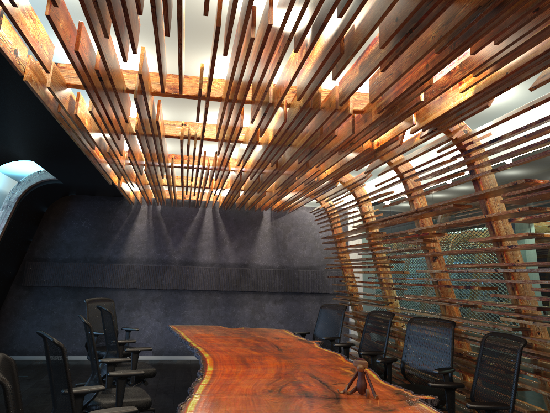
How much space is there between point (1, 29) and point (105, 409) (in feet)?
7.86

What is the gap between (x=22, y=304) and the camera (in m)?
9.48

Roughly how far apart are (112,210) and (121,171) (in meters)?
3.57

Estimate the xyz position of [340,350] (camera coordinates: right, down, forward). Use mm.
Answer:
(934, 2012, 7222)

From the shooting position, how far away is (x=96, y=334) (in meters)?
6.83

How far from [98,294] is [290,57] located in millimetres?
7839

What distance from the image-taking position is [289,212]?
409 inches

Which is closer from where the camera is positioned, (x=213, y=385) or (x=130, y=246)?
(x=213, y=385)

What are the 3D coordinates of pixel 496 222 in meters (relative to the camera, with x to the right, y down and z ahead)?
(2.01, 0.14, 4.45)

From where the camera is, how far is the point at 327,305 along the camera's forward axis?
7711mm

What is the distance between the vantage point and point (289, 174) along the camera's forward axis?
21.8 ft

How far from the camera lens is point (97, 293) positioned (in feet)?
32.0

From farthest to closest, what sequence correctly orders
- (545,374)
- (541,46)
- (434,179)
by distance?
(434,179) → (545,374) → (541,46)

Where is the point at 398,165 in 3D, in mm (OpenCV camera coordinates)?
(1380, -454, 5377)

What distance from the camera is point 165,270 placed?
10.0 m

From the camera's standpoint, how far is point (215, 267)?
1018 centimetres

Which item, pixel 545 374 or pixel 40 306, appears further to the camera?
pixel 40 306

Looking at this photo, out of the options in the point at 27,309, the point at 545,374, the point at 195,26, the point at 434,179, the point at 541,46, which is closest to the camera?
the point at 541,46

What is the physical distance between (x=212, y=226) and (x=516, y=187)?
721cm

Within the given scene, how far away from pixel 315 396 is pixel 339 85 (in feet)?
7.43

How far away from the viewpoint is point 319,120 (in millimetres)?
4319

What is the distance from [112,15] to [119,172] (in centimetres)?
482

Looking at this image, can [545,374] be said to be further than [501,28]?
Yes
